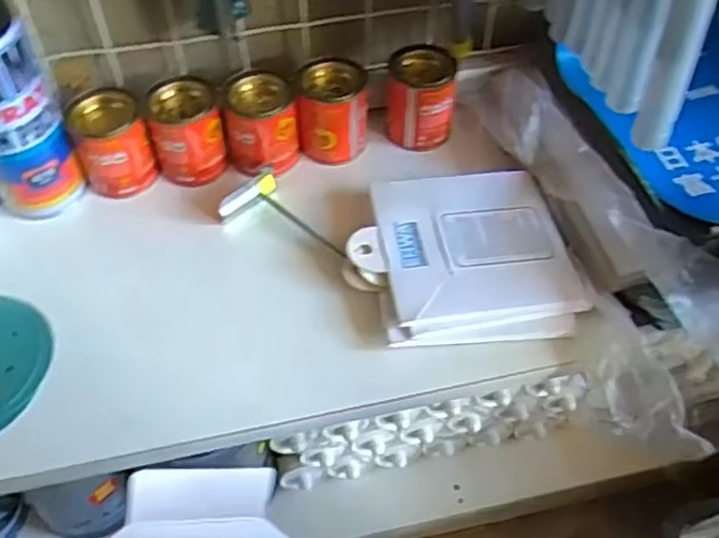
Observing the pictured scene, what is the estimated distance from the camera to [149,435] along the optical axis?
46.1 cm

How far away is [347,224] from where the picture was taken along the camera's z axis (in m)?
0.53

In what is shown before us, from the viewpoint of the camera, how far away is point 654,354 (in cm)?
47.1

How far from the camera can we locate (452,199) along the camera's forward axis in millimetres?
529

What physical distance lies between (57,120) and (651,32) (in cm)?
39.9

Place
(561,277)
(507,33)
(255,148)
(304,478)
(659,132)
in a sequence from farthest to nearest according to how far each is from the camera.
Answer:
(304,478), (507,33), (255,148), (561,277), (659,132)

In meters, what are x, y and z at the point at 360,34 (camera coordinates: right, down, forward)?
(0.000, -0.197, 0.594)

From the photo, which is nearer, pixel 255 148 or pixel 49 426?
pixel 49 426

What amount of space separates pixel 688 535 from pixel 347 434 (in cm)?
31.2

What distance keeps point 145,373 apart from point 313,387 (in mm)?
119

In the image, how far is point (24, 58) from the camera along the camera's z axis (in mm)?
461

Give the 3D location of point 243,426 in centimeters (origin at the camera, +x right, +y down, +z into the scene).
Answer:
(-7.7, 10.4, 46.6)

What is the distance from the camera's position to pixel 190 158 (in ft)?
1.78

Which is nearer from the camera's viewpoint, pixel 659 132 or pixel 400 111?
pixel 659 132

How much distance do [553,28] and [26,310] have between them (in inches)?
16.75

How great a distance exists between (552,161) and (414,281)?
0.511ft

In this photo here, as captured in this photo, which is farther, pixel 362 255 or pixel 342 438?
pixel 342 438

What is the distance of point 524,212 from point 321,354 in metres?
0.18

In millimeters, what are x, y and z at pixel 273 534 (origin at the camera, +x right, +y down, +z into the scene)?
(-38, 115, 306)

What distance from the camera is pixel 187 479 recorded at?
0.29 metres

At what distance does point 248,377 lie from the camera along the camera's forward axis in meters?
0.49

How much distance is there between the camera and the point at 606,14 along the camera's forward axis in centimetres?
44.8

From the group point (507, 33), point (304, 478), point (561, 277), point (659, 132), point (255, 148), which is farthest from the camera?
point (304, 478)
